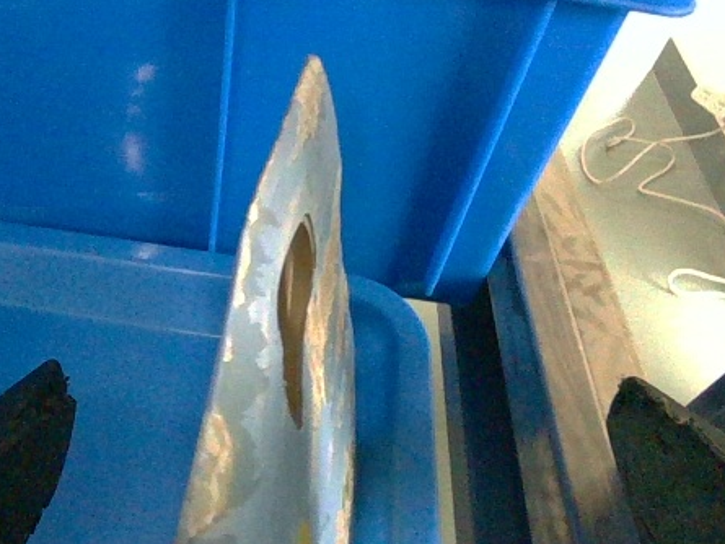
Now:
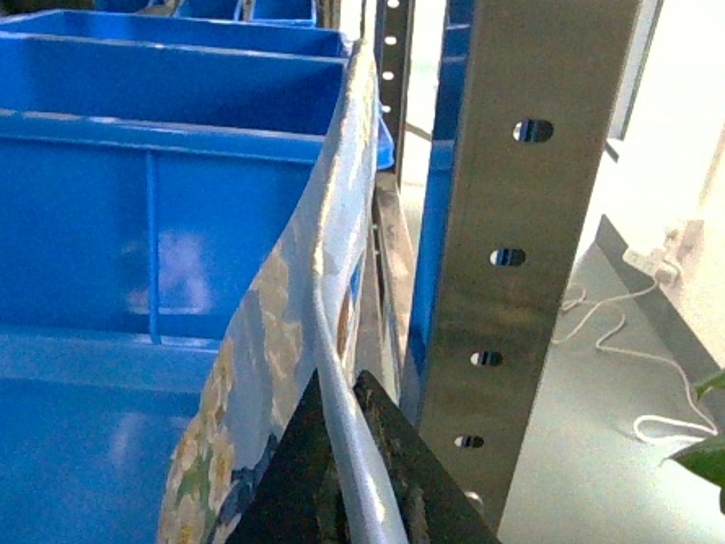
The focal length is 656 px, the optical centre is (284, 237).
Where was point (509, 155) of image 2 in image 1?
out of view
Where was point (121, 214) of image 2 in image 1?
[172, 49]
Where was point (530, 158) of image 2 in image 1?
out of view
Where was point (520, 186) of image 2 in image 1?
out of view
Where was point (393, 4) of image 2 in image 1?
out of view
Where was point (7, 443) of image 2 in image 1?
out of view
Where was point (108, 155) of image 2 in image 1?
out of view
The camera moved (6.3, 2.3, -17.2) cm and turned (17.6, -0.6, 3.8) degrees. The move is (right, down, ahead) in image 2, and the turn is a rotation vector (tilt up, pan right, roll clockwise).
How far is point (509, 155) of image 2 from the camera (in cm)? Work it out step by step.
Match in image 1: out of view, so can't triangulate
Depth ≈ 21.6 cm
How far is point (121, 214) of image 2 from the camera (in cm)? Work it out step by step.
Match in image 1: (172, 49)
Lens distortion: small
With the camera's turn undone = (172, 49) rotated by (-17.6, 0.6, -3.8) degrees = (178, 263)
Shift in x = 178 − 121 = 57 px
Pixels from centre = 178 − 284 = -106 px
Depth = (focal length × move right − pixels from centre × move ahead) / shift = (656 × 6.3 − (-106) × (-17.2)) / 57 = (4132.8 − 1823.2) / 57 = 2309.6 / 57 = 40.5 cm
